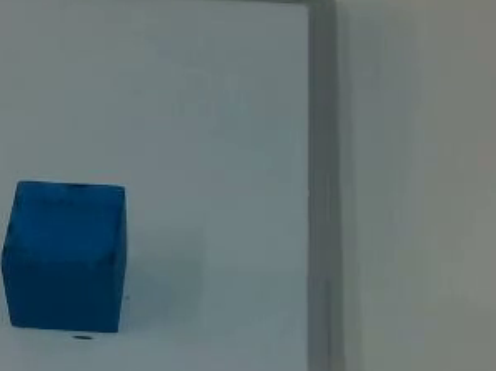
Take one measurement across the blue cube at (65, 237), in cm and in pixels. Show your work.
Actual size ≈ 6.6 cm
Edge pixels: (60, 328), (68, 184)
Size in the image = √((68 − 60)² + (328 − 184)²) = 144 px
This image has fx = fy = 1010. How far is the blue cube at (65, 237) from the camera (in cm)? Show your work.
Distance = focal length × actual size ÷ size in the image = 1010 × 6.6 ÷ 144 = 46.3 cm
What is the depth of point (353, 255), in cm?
50.1
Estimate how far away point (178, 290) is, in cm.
48.2
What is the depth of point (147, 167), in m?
0.535
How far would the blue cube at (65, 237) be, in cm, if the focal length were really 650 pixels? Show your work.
Distance = focal length × actual size ÷ size in the image = 650 × 6.6 ÷ 144 = 29.8 cm
